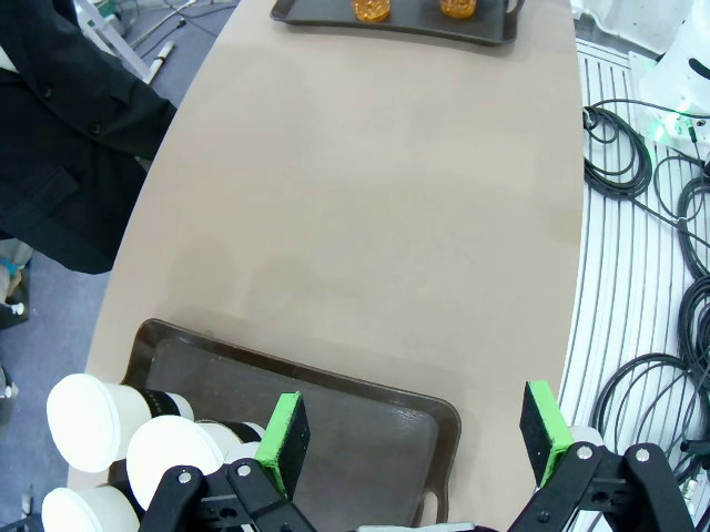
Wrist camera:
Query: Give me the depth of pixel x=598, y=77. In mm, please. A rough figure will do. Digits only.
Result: 531
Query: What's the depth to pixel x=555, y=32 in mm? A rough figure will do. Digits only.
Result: 502
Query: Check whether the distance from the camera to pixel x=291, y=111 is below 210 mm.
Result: no
